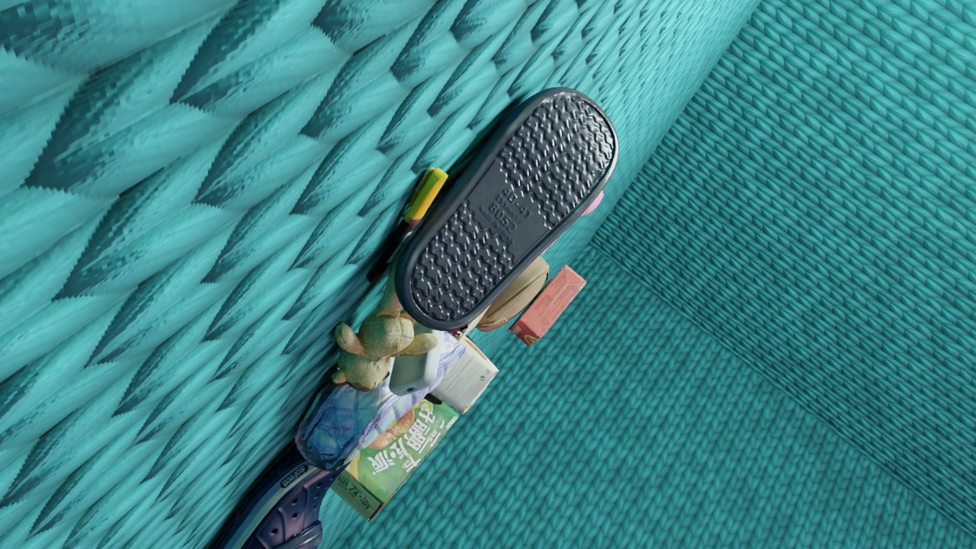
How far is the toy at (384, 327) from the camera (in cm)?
64.0
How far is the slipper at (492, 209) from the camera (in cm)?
62.8
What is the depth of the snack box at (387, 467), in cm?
111.9
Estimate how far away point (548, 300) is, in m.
1.06
